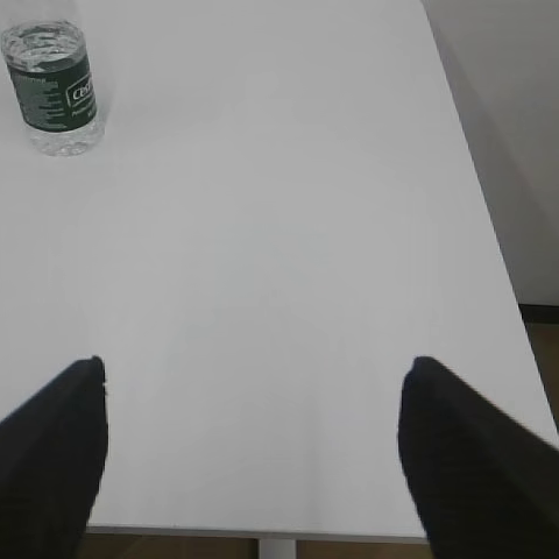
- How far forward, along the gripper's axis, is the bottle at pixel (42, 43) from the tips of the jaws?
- Roughly 34 cm.
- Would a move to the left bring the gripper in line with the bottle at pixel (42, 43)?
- Yes.
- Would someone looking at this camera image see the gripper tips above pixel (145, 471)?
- Yes.
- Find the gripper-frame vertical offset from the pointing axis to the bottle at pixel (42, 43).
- 4 cm up.
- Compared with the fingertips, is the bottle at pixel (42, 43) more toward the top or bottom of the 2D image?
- Top.
